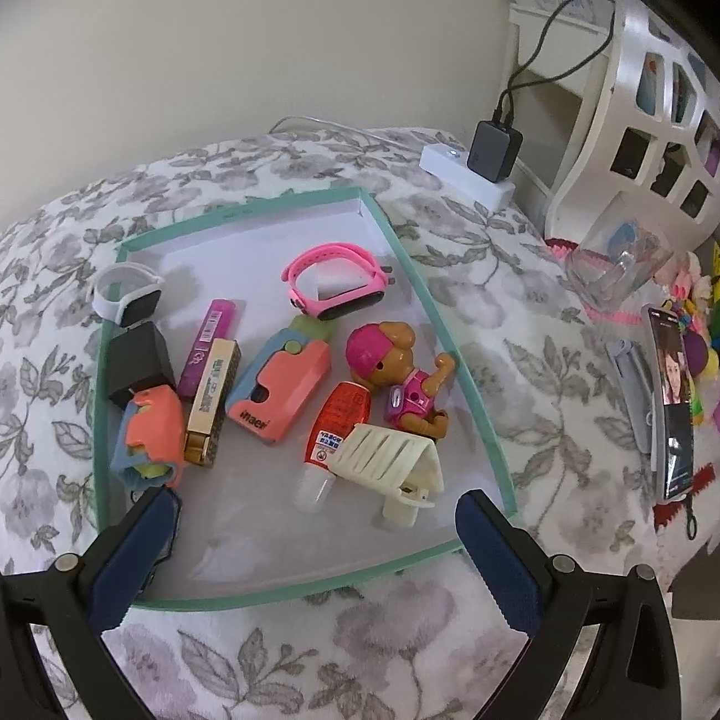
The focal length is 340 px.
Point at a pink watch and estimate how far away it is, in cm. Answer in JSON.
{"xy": [359, 298], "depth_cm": 20.5}
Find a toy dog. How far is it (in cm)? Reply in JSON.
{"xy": [378, 351], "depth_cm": 18.7}
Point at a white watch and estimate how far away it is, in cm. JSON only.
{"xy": [134, 276], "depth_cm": 24.3}
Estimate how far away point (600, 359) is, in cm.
22.0
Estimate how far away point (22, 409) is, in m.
0.228
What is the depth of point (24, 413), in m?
0.226
